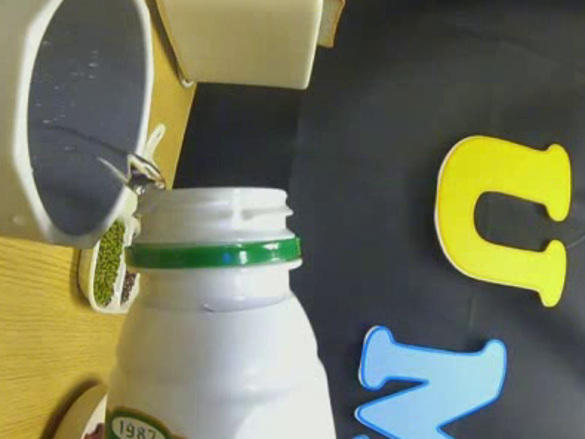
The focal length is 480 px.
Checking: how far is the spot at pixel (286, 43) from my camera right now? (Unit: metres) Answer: 0.448
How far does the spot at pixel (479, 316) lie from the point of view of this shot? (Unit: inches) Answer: 29.2
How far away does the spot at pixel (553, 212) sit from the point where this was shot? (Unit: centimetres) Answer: 77.1
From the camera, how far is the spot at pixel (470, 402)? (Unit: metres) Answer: 0.724
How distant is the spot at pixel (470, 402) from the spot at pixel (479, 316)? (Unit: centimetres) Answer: 16.7
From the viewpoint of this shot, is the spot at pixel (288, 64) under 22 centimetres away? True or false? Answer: false
